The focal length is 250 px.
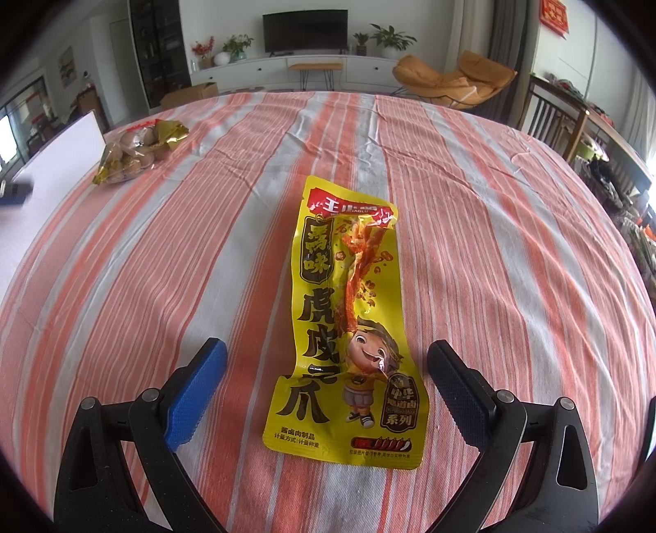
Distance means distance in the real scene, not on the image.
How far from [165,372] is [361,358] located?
98 millimetres

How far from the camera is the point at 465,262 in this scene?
0.14 meters

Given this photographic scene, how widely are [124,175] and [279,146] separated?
0.602 feet

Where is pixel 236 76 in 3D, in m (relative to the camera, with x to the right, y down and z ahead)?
(-0.952, -2.112, 2.011)

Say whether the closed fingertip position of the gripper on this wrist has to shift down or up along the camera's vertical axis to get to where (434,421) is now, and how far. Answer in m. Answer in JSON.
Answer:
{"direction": "down", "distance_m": 0.030}

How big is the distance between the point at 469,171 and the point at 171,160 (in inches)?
13.01

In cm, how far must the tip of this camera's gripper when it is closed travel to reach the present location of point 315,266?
4.0

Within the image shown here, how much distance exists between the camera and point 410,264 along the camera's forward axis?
14.3cm

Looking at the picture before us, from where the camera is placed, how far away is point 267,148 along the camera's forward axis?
233 millimetres

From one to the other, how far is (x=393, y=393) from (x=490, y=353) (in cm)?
6.2

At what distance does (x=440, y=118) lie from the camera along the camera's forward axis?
31.1cm

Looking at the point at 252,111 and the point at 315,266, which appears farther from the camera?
the point at 252,111

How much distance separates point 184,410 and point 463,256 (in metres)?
0.17

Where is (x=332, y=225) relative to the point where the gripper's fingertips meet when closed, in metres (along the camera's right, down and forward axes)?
(0.003, -0.064, 0.015)

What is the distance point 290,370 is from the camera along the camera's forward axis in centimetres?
10.8

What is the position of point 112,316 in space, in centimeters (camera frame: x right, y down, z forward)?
(-13.9, 2.9, 12.2)

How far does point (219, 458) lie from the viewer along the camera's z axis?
0.08 metres

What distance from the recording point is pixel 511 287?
133 millimetres

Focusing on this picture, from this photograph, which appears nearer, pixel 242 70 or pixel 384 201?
pixel 384 201

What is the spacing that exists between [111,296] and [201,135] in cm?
24.3

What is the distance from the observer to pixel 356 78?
6.370 feet

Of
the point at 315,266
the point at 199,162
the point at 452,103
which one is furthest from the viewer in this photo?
the point at 452,103

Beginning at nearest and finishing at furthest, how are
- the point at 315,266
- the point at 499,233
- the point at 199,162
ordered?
the point at 315,266
the point at 499,233
the point at 199,162

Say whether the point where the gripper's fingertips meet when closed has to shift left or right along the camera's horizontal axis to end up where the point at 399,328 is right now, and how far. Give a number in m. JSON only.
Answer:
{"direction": "right", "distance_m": 0.035}

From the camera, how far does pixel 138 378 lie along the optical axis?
0.10 meters

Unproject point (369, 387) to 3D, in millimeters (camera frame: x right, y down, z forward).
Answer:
(18, 47, 96)
